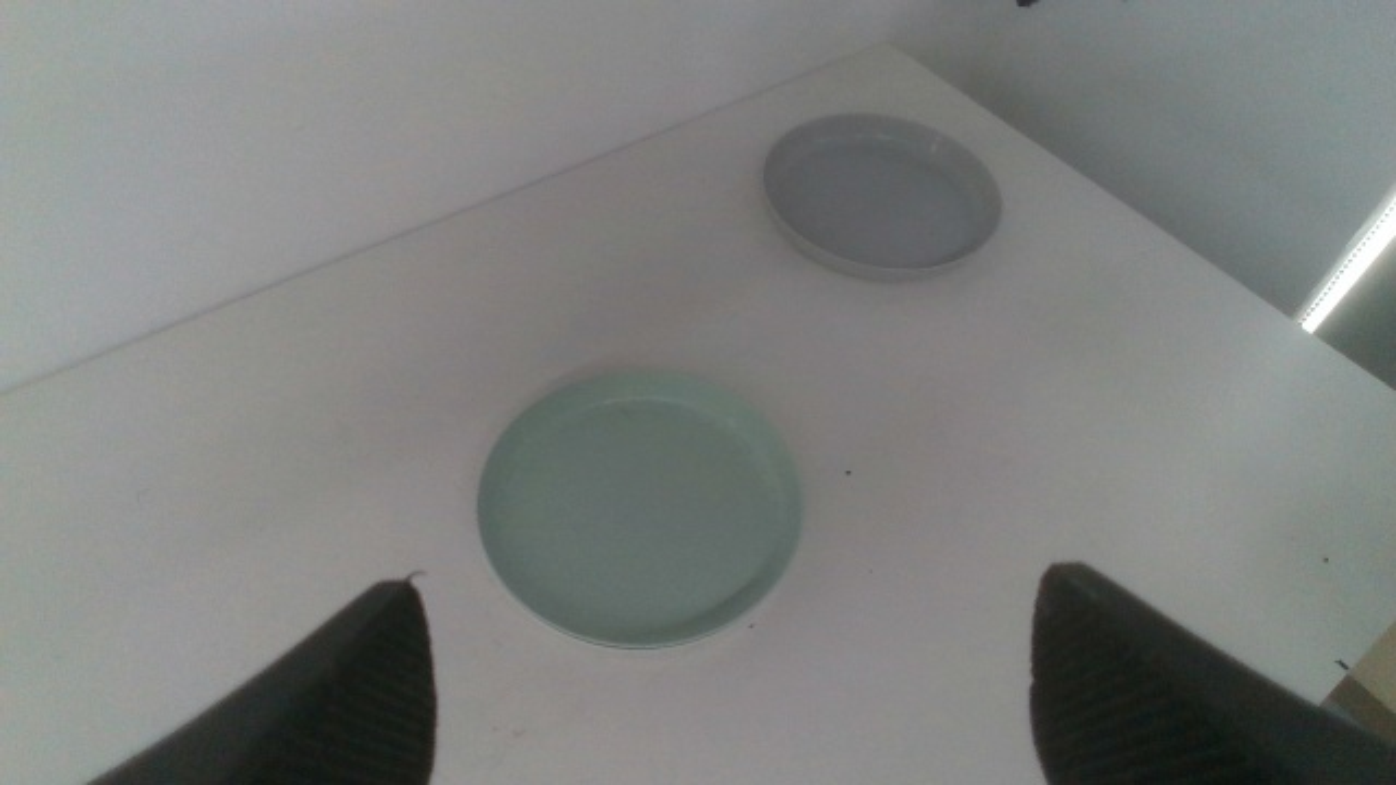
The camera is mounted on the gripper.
I'm about to grab the mint green bowl at pixel [638, 480]. How wide is it? Use millimeters. Tell me briefly.
The mint green bowl at pixel [638, 480] is roughly 185 millimetres across.
Need depth of the mint green bowl at pixel [638, 480] from the camera. Use millimeters. Tell me briefly.
Looking through the camera, the mint green bowl at pixel [638, 480] is about 590 millimetres away.
